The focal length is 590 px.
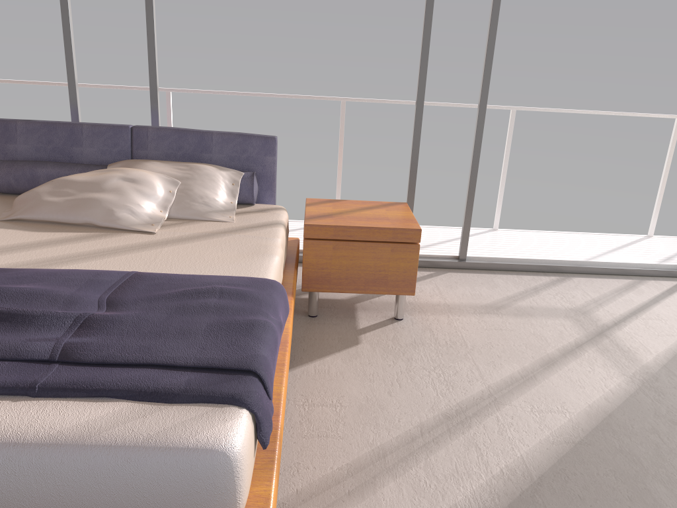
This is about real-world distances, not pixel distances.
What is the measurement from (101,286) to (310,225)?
123cm

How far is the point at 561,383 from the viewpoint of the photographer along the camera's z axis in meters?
2.79

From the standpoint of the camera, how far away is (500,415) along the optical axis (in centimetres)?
252

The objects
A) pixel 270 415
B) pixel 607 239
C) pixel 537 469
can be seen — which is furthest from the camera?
pixel 607 239

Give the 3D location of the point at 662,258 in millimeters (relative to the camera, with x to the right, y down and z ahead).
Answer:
(2458, 33, 4443)

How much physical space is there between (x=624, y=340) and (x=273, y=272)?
2.07 metres

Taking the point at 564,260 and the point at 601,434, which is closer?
the point at 601,434

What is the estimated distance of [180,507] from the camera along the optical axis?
1402mm

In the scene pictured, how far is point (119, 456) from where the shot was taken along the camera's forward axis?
1357mm

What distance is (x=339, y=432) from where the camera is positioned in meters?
2.35

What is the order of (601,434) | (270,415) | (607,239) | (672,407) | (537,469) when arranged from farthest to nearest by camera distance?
(607,239) > (672,407) > (601,434) > (537,469) > (270,415)

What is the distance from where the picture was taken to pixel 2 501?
1368 mm

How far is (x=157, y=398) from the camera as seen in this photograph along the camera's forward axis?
1.51 meters

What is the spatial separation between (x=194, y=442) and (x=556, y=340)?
7.85 ft

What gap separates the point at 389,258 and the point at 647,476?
1.54m

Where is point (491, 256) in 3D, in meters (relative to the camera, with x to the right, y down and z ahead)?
(1.11, 0.02, 4.27)

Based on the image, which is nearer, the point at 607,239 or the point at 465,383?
the point at 465,383

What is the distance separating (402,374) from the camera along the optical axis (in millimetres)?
2799

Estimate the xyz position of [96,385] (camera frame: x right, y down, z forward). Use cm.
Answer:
(-63, 34, 153)

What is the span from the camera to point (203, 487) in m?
1.39

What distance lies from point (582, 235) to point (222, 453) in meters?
4.26

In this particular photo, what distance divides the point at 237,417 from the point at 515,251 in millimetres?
3345

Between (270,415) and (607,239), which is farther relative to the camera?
(607,239)
